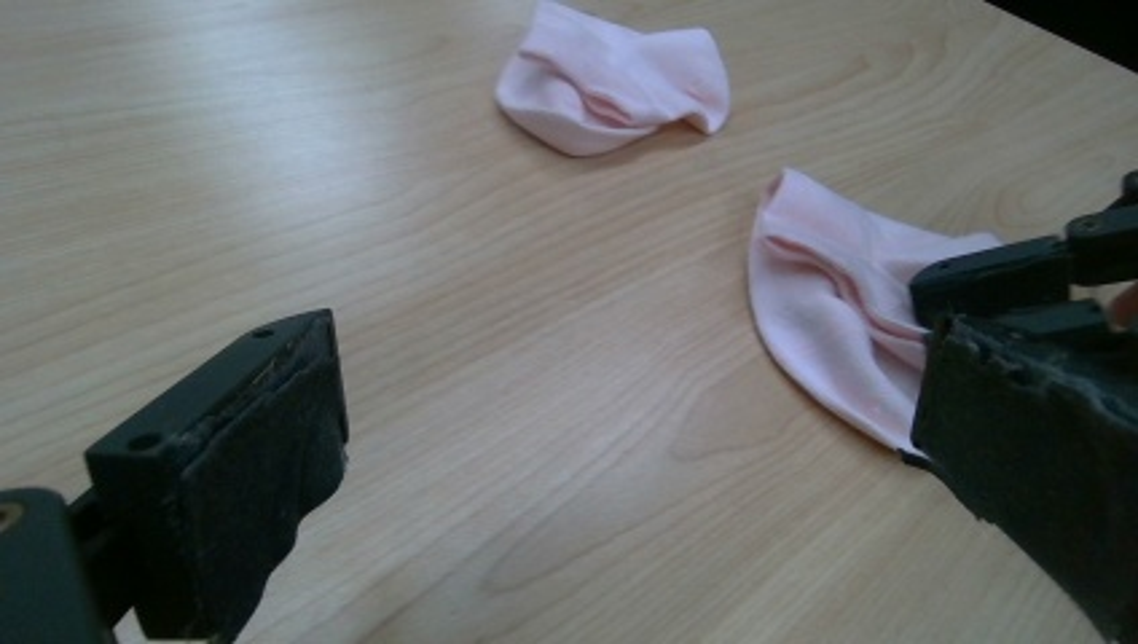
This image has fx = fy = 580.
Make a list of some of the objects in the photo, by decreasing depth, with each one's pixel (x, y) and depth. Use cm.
- pink cloth: [583, 84]; 23.8 cm
- pink cloth: [828, 275]; 19.1 cm

